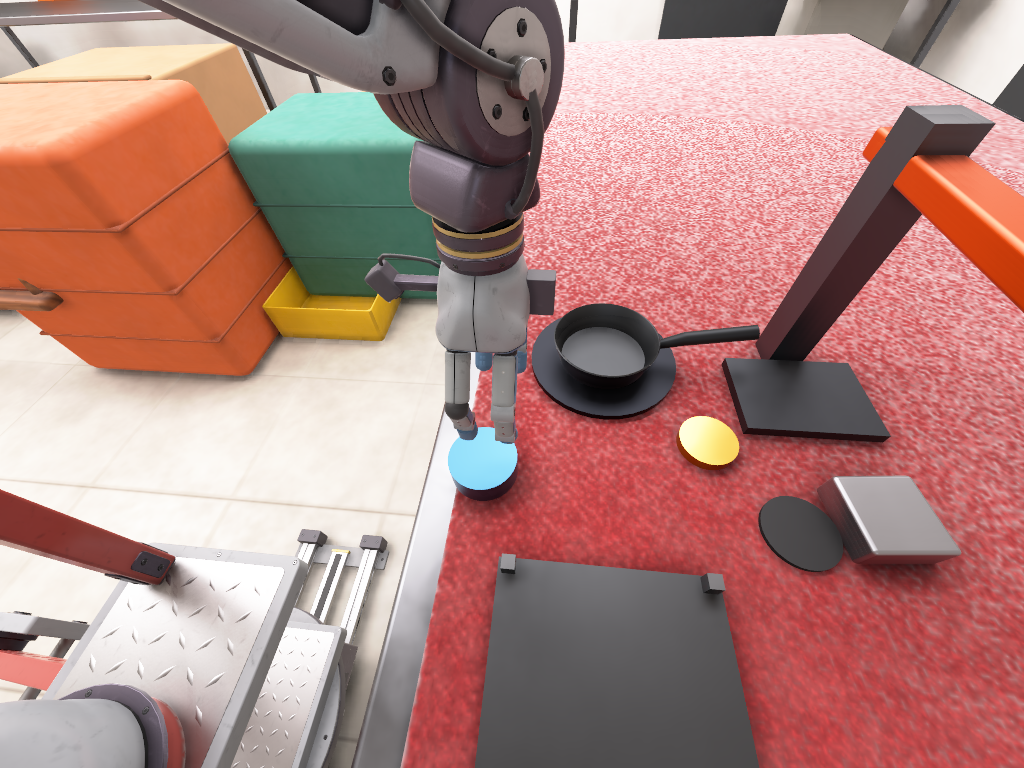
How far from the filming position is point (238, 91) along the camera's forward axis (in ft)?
8.585

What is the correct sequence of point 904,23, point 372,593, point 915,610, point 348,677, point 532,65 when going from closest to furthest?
point 532,65 < point 915,610 < point 348,677 < point 372,593 < point 904,23

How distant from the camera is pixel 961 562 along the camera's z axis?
0.431 metres

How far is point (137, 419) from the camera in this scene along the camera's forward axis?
1.712 m

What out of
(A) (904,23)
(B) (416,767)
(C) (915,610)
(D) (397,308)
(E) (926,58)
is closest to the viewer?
(B) (416,767)

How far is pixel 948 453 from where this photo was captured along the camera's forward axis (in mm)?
512

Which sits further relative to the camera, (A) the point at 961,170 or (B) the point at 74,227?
(B) the point at 74,227

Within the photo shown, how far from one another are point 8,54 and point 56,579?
18.931 feet

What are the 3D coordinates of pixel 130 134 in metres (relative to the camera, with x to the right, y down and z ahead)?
(-1.237, -0.809, 1.255)

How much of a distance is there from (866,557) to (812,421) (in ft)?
0.591

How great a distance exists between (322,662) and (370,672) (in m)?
0.282

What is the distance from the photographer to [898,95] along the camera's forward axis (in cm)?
134.8

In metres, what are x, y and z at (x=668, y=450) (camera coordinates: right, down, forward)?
(0.215, 0.091, 0.532)

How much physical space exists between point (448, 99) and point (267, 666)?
543 millimetres

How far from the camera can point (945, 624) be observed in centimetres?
39.6

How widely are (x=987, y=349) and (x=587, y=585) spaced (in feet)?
2.492

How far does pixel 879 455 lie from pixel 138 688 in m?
0.872

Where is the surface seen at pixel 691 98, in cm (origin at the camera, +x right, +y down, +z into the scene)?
(65.8, -104.6, 141.8)

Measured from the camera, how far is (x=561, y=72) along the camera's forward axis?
0.192 metres

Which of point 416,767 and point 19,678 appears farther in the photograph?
point 19,678

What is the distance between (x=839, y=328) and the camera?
66.2 cm

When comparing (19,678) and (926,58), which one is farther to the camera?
(926,58)

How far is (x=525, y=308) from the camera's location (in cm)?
27.9
